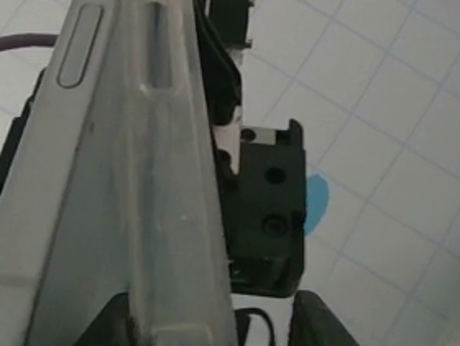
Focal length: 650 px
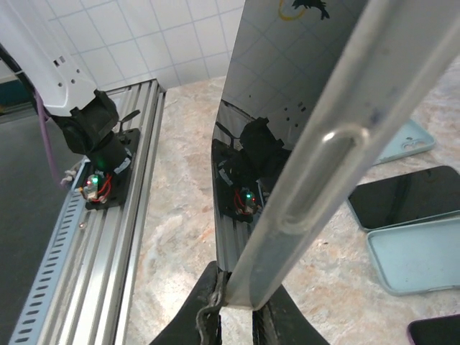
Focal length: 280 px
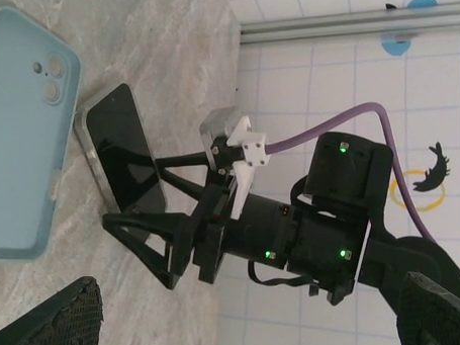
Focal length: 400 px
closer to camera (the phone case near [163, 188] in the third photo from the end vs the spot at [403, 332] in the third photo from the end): The phone case near [163, 188] in the third photo from the end.
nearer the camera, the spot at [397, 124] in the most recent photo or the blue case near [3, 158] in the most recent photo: The blue case near [3, 158] in the most recent photo.
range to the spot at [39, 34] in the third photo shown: 27 centimetres.
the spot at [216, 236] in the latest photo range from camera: 30 centimetres.
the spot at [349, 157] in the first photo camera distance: 81 centimetres.
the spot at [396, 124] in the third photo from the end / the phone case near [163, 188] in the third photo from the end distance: 77 centimetres.
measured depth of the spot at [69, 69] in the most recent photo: 30 centimetres.
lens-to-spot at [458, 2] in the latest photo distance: 62 centimetres.
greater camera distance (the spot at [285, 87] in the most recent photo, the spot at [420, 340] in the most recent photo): The spot at [285, 87] in the most recent photo.
